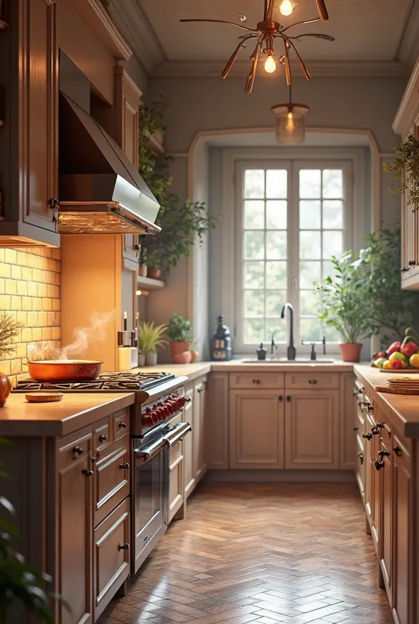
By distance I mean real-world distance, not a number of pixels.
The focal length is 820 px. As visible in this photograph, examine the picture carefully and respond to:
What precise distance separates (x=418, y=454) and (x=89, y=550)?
1.21 meters

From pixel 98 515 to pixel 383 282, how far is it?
11.8 feet

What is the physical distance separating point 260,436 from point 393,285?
1.48m

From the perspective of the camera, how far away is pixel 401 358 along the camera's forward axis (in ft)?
17.0

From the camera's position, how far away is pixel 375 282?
20.0ft

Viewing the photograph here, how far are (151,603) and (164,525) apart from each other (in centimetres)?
84

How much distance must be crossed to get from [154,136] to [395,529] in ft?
12.3

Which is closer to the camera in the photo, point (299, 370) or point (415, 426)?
point (415, 426)

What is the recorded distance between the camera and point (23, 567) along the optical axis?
168cm

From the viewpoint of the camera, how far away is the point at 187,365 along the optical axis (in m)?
5.85

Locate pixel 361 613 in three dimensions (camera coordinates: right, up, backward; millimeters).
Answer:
(626, -1243, -3358)

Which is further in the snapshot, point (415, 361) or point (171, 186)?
point (171, 186)

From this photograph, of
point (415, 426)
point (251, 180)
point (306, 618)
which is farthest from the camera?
point (251, 180)

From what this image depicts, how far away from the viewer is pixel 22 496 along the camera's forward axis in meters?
2.47

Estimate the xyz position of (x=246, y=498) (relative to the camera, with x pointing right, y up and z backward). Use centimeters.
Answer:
(25, -128, -560)

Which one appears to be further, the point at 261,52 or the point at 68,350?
the point at 68,350

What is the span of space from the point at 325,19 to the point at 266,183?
3.85 meters

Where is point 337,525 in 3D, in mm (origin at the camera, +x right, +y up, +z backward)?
(761, -1270, -4862)

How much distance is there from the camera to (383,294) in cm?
603

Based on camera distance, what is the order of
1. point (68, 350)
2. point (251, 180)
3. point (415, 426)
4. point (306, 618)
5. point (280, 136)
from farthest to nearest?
point (251, 180), point (280, 136), point (68, 350), point (306, 618), point (415, 426)

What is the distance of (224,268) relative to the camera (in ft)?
22.8

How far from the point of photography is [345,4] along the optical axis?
5.15 meters

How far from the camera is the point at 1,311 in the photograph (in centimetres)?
370
